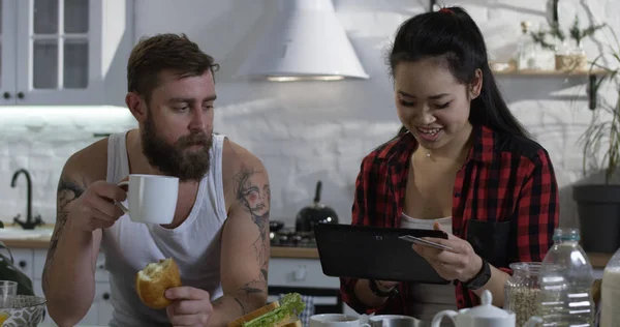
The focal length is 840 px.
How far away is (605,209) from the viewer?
3730 mm

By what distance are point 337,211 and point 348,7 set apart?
3.40ft

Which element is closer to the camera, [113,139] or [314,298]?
[113,139]

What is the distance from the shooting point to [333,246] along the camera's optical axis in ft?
6.04

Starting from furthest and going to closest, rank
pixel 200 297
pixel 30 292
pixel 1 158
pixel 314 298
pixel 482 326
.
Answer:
pixel 1 158 > pixel 314 298 > pixel 30 292 > pixel 200 297 > pixel 482 326

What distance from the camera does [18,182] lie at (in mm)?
4578

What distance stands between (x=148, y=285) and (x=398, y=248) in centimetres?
53

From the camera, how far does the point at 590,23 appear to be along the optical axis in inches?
159

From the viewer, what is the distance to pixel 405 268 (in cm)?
187

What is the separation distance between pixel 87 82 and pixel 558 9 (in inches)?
92.6

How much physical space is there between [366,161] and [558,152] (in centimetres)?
201

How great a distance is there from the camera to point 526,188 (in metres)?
2.10

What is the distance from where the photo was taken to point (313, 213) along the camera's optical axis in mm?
3994

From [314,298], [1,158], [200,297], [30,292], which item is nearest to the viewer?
[200,297]

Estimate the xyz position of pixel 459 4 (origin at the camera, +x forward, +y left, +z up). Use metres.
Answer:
(4.16, -0.74, 0.78)

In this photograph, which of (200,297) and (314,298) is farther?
(314,298)

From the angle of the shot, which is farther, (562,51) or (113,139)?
(562,51)

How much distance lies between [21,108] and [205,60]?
2.77 m

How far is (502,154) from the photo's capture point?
2158 mm

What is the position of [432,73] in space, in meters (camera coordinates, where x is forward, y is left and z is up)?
(2.06, -0.30, 0.22)

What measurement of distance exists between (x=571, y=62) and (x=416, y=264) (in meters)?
2.32

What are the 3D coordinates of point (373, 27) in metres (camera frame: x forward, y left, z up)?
(4.25, -0.32, 0.69)

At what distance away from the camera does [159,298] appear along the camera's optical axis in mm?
1682
